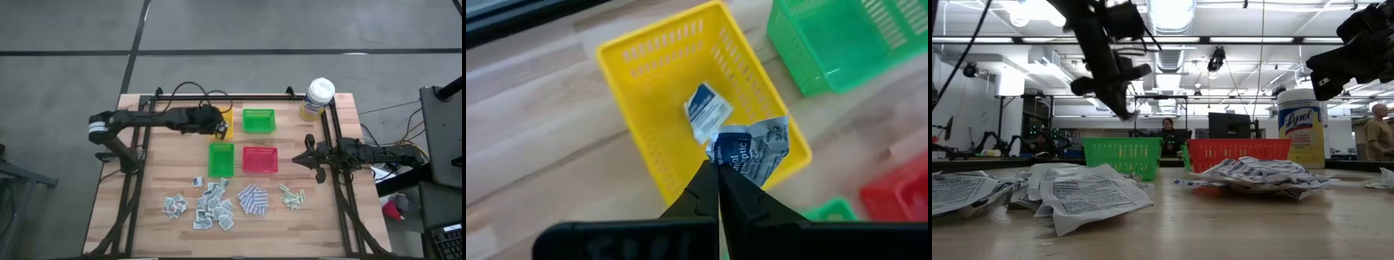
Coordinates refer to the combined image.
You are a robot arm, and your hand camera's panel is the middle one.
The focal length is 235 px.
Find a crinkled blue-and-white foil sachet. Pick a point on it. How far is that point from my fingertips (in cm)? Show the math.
Where the fingertips would meet: pixel (720, 173), depth ≈ 11.0 cm
Crinkled blue-and-white foil sachet: pixel (752, 150), depth ≈ 10.9 cm
Forward = object depth − fingertip depth = 10.9 − 11.0 = -0.1 cm
Right of the fingertips ≈ 1.5 cm
Down from the fingertips ≈ -1.0 cm
Total distance = √(forward² + right² + down²) = √((-0.1)² + 1.5² + (-1.0)²) = 1.8 cm
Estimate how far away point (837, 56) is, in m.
0.262
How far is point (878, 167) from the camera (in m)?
0.244
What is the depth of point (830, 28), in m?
0.268
